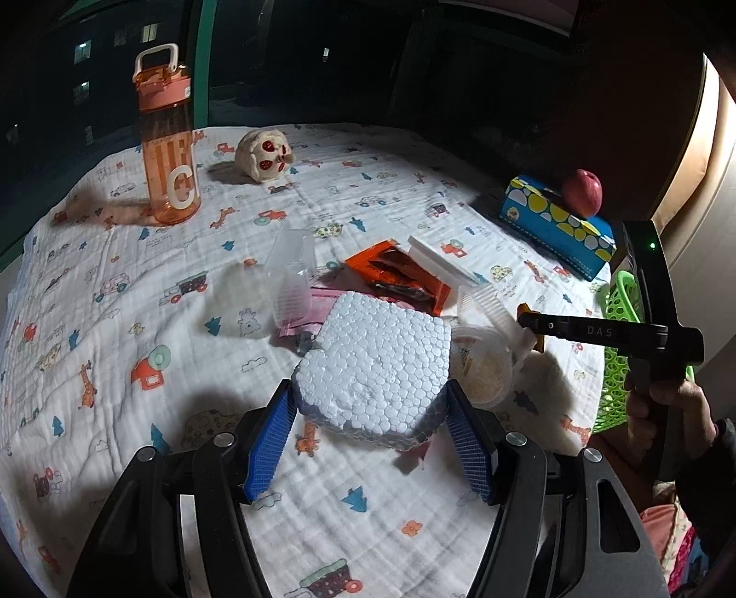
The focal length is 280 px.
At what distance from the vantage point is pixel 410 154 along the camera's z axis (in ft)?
2.02

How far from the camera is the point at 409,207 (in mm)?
416

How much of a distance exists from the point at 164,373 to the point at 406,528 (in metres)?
0.21

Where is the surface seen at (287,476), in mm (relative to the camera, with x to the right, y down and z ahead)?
(-52, 107, 158)

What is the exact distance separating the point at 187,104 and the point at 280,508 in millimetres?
410

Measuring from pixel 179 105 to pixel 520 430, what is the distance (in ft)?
1.57

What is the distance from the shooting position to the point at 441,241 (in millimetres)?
368

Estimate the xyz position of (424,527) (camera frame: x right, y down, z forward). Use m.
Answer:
(0.039, 0.144, 0.148)

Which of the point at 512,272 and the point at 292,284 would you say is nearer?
the point at 292,284

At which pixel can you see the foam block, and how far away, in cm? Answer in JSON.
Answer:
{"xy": [375, 364], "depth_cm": 11.9}

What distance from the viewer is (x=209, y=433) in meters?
0.16

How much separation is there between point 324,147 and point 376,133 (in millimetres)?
192

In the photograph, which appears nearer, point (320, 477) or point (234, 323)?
point (320, 477)

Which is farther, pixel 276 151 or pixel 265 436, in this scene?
pixel 276 151

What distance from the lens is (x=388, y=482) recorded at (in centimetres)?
16.8

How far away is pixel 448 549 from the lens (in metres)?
0.14

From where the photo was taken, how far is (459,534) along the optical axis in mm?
144

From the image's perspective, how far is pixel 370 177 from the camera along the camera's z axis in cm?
47.1
